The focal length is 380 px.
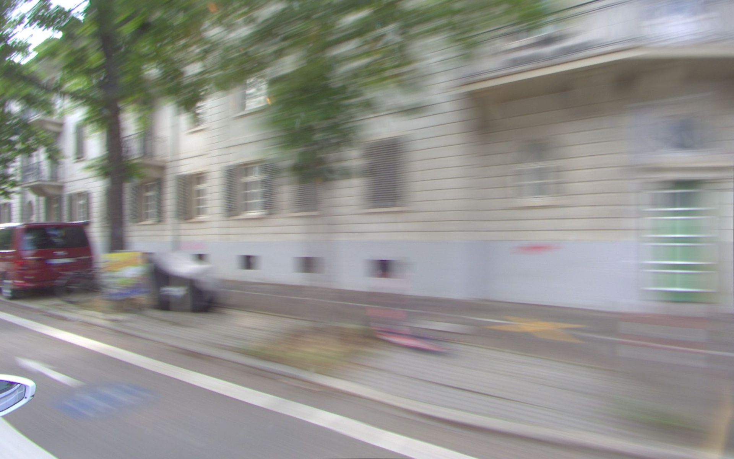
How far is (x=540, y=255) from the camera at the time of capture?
310 inches

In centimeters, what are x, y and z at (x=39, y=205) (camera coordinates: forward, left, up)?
(2247, 1960, 177)

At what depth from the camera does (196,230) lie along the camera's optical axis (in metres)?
14.3

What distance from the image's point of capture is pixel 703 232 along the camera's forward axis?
7367mm

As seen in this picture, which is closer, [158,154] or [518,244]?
[518,244]

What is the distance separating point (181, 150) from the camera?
14792 millimetres

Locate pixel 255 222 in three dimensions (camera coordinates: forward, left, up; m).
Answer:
(12.22, 3.66, 0.44)

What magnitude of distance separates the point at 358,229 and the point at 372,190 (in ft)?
3.55

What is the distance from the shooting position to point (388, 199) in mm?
9552

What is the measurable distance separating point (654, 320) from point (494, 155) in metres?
4.25

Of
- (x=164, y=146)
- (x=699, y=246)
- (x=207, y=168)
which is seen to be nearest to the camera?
(x=699, y=246)

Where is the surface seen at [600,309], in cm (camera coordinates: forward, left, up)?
(730, -452, -137)

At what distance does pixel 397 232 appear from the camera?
944cm

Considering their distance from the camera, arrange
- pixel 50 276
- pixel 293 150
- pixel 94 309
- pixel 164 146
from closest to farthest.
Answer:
pixel 293 150, pixel 94 309, pixel 50 276, pixel 164 146

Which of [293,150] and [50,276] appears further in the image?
[50,276]

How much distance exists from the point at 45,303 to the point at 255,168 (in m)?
6.48

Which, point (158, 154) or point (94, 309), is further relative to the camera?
point (158, 154)

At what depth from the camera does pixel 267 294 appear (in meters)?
9.60

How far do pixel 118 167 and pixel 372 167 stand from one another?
6039 millimetres

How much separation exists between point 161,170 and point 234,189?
4.95 metres

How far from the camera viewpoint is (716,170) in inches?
276

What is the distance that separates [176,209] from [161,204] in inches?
36.0

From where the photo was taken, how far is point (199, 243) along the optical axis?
46.5ft
